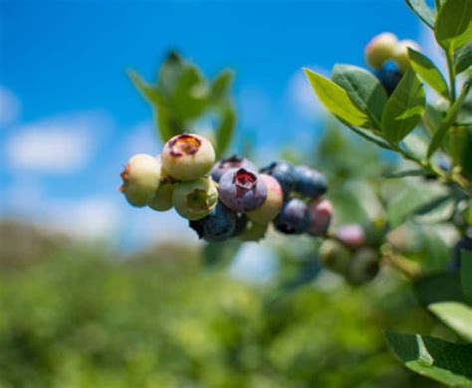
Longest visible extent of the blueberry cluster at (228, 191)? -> approx. 5.8 centimeters
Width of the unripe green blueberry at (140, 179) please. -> approx. 1.4 centimeters
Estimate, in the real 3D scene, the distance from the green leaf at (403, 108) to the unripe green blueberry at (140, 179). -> approx. 7.2 centimeters
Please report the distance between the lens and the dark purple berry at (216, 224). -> approx. 25.8 centimeters
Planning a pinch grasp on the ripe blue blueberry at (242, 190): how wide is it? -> approx. 1.3 centimeters
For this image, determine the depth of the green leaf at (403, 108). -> approx. 25.4 centimeters
